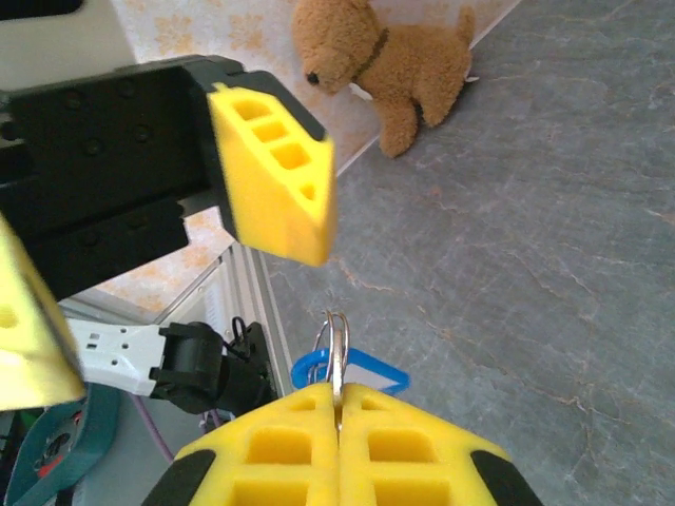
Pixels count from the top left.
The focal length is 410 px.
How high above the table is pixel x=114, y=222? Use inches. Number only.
12.6

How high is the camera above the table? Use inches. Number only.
14.1

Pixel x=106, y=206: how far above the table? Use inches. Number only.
12.8

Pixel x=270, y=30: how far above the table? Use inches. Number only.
7.7

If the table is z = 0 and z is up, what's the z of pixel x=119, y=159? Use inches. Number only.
13.0

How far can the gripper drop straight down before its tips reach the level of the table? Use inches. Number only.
11.2

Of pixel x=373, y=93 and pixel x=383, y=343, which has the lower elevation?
pixel x=383, y=343

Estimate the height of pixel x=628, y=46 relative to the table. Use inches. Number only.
0.0

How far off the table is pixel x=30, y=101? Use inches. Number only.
14.1

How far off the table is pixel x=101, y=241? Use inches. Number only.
12.6

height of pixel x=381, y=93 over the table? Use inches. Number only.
3.2

